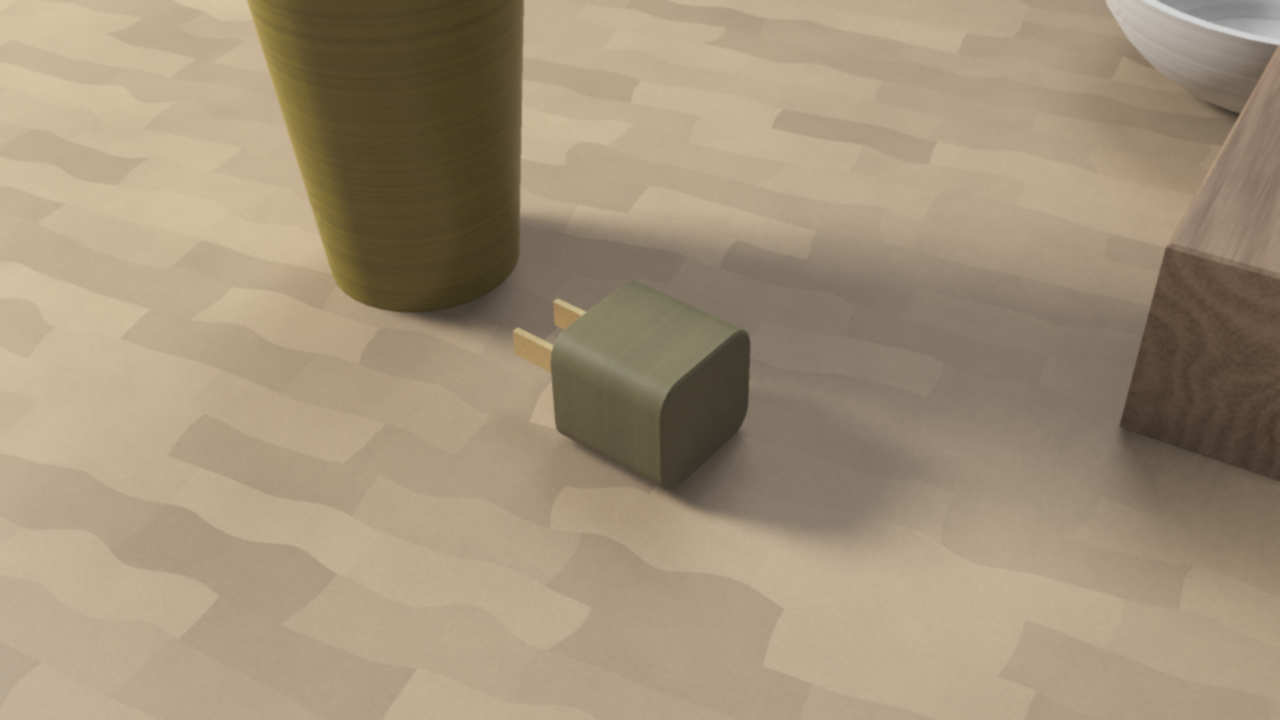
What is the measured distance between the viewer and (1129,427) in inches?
11.40

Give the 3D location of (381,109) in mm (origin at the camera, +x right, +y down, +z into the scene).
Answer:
(-53, -51, 288)

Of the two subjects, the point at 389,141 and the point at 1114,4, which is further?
the point at 1114,4

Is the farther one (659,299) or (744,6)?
(744,6)

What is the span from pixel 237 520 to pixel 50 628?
0.127ft

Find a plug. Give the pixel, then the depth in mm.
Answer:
(645, 380), 265 mm

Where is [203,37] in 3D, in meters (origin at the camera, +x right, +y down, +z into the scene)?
(-0.136, -0.101, 0.440)

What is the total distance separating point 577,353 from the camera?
273 mm

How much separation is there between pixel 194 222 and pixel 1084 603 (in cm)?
23.3

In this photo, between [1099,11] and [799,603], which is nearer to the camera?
[799,603]

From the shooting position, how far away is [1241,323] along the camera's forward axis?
0.263m

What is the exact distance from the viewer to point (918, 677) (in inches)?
9.58

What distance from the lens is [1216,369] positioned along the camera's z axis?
0.271m

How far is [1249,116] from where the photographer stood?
0.977 ft

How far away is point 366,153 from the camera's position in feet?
0.972

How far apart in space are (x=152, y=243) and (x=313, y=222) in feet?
0.130

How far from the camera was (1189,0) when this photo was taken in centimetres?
42.6

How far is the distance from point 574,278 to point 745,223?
48 mm
